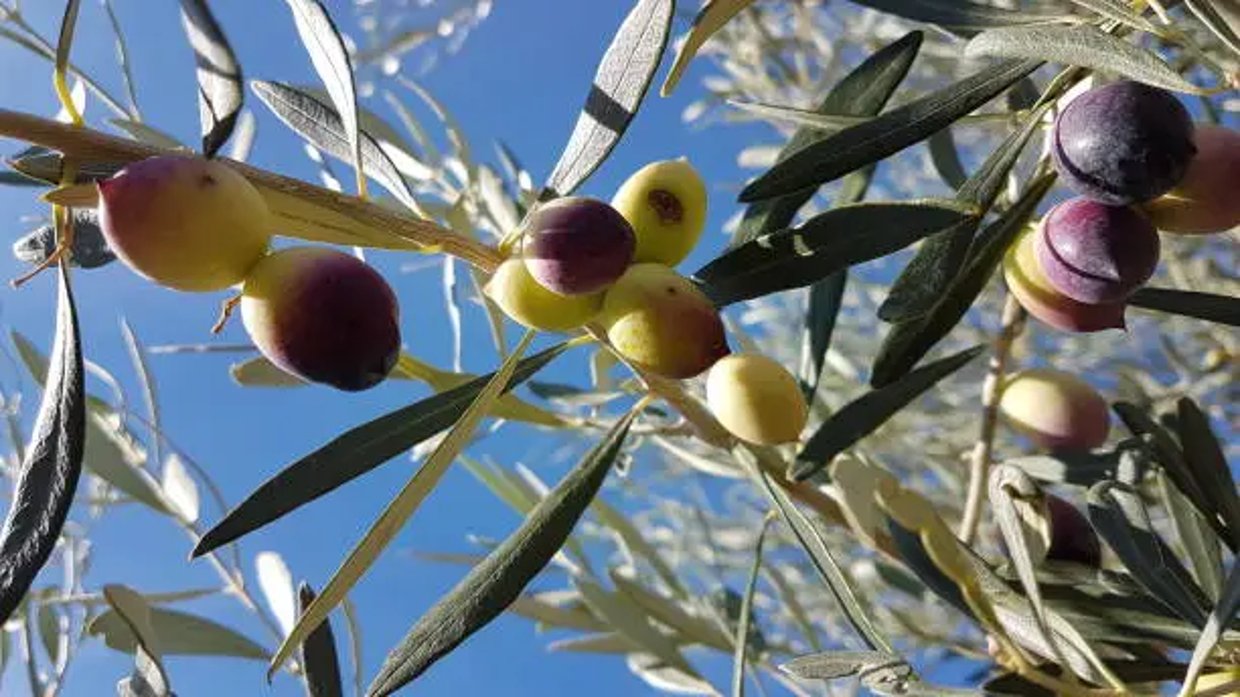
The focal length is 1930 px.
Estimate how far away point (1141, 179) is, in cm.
25.0
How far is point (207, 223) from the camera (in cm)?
23.1
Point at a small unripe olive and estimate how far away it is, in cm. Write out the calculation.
Position in the image: (185, 221)
Endpoints: (100, 201), (268, 242)
Size in pixels = √((268 − 100)² + (242 − 201)²) = 173 px
True size ≈ 2.1 cm
Depth = focal length × true size / size in pixels = 1930 × 2.1 / 173 = 23.4 cm
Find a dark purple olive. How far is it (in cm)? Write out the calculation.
Position in the image: (323, 317)
Endpoints: (250, 274), (396, 359)
Size in pixels = √((396 − 250)² + (359 − 274)²) = 169 px
True size ≈ 2.1 cm
Depth = focal length × true size / size in pixels = 1930 × 2.1 / 169 = 24.0 cm
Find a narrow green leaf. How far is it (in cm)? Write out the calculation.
Position in the image: (359, 452)
Endpoints: (193, 554), (570, 343)
Size in pixels = √((570 − 193)² + (554 − 343)²) = 432 px
True size ≈ 5.8 cm
Depth = focal length × true size / size in pixels = 1930 × 5.8 / 432 = 25.9 cm
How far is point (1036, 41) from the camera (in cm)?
25.0
